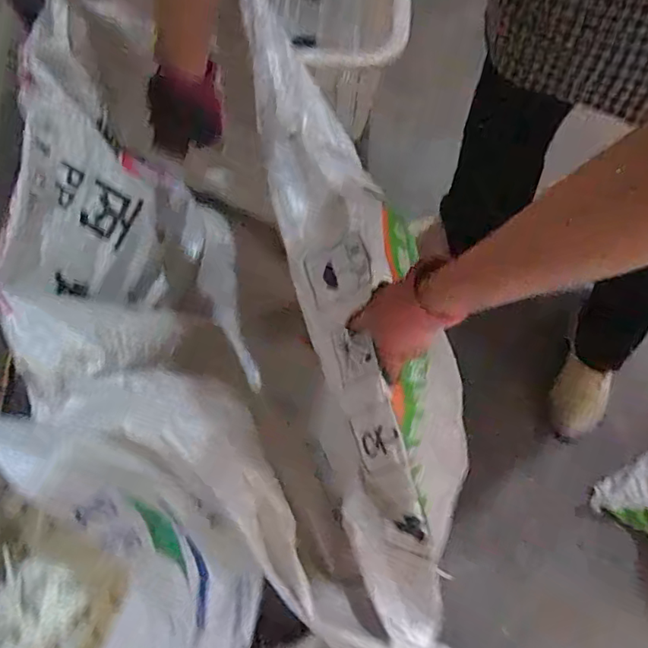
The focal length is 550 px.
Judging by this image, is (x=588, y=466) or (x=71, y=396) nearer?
(x=71, y=396)

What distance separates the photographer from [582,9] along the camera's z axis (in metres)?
0.52

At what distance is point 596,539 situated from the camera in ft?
3.15

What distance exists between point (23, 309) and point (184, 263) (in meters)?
0.36

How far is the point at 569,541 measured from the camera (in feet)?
3.19

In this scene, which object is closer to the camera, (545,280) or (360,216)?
(545,280)

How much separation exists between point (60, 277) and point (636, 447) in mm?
996

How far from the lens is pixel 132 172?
29.79 inches

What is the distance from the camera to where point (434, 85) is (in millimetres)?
1136

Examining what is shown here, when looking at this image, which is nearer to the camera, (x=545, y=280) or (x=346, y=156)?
(x=545, y=280)

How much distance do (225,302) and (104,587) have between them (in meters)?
0.49

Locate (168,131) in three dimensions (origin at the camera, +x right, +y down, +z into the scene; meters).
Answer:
(-0.192, -0.237, 0.678)

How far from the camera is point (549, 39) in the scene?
1.813 ft

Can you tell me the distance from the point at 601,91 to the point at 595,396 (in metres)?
0.55

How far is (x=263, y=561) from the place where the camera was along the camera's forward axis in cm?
51.7

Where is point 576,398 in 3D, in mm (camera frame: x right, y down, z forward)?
(433, 128, 958)

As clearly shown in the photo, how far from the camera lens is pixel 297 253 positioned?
0.64m

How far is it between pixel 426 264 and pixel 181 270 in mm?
550

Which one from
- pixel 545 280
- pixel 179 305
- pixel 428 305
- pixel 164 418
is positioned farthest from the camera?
pixel 179 305

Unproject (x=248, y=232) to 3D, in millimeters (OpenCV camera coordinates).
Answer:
(-133, -160, 969)

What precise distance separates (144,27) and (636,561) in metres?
1.10

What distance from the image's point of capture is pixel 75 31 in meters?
0.67

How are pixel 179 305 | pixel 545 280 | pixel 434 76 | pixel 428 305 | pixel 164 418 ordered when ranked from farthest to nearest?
pixel 434 76, pixel 179 305, pixel 164 418, pixel 428 305, pixel 545 280
